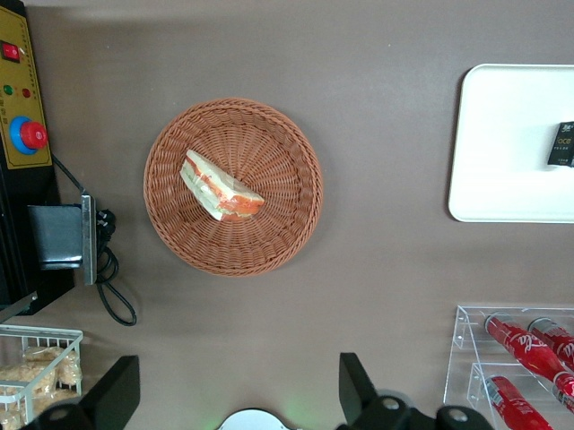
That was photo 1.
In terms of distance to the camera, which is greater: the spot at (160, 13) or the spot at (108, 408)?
The spot at (160, 13).
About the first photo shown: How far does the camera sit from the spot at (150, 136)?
23.7 in.
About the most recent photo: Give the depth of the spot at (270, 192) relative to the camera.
24.1 in.
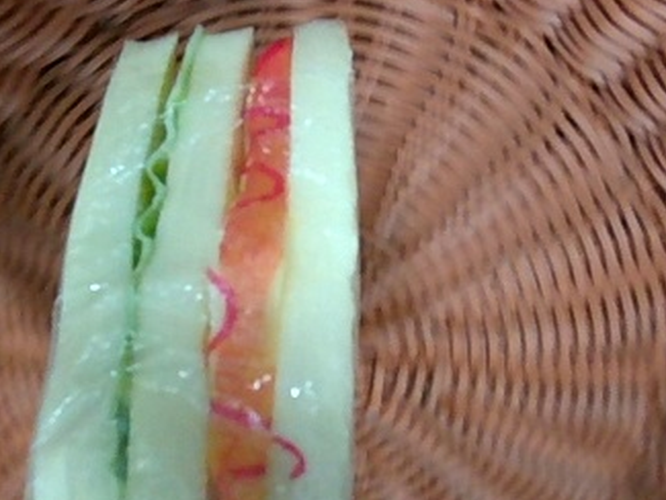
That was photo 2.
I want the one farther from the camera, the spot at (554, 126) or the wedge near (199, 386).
The spot at (554, 126).
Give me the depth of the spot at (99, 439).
4.7 in.
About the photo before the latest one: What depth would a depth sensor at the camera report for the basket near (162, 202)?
23.3 in.
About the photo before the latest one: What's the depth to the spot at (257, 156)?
23.6 in.
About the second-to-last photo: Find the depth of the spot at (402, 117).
23.3 in.
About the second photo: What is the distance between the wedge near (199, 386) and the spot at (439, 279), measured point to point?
5.0 in.
